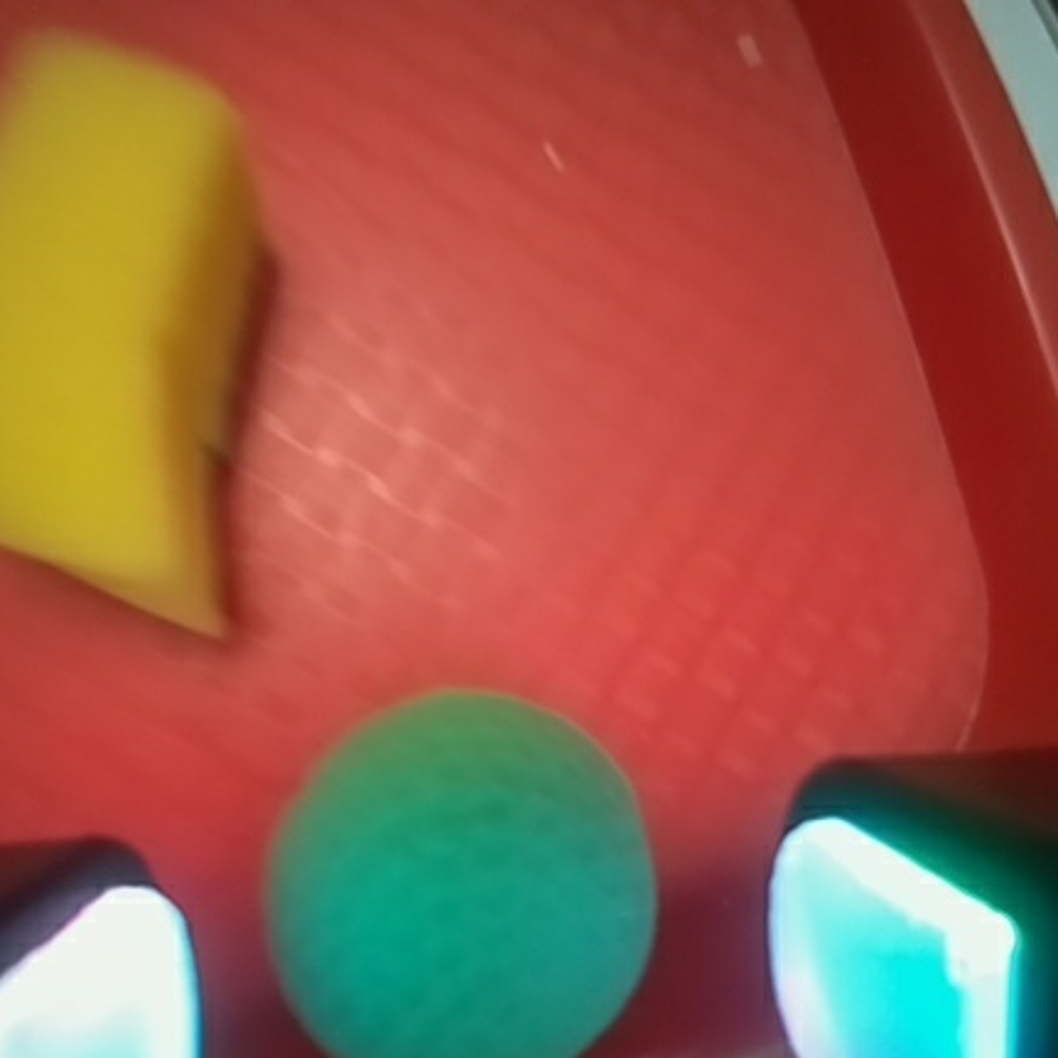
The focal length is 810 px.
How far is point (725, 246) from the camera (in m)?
0.12
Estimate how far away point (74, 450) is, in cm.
7.7
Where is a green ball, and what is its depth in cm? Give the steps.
Location: (465, 907)
Endpoints: (306, 791), (622, 1008)
Size in the image = sqrt((622 - 306)**2 + (1008 - 791)**2) = 383 px
Real size ~ 3.9 cm
Depth = focal length * real size / size in the image = 810 * 3.9 / 383 = 8.2 cm
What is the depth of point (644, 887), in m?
0.08
